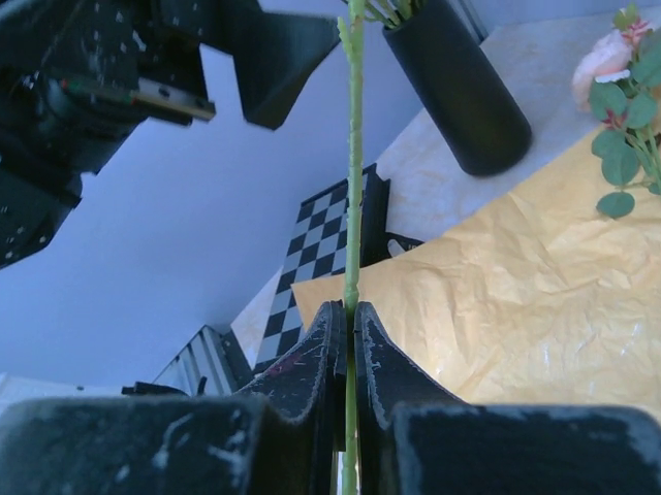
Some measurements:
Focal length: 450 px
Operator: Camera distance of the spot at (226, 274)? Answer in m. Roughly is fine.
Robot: 0.79 metres
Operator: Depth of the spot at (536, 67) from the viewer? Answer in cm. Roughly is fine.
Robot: 62 centimetres
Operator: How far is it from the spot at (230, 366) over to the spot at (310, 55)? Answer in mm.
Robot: 565 millimetres
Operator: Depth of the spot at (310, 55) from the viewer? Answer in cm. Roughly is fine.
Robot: 22 centimetres
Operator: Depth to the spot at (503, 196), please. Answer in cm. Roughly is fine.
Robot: 50 centimetres
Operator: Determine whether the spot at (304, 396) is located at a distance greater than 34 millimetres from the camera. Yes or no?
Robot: Yes
